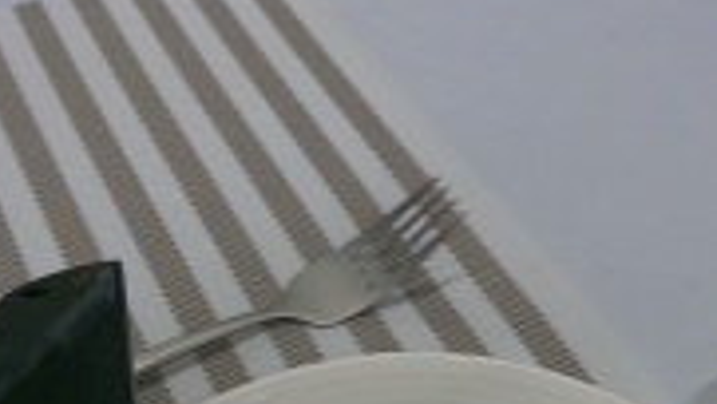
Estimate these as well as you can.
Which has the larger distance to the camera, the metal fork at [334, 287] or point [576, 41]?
point [576, 41]
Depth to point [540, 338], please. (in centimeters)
27 centimeters
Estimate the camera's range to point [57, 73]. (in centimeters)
34 centimeters
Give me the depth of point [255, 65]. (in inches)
14 inches
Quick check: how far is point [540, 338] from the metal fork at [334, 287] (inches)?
3 inches
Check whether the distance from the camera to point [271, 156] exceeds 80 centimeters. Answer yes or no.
no
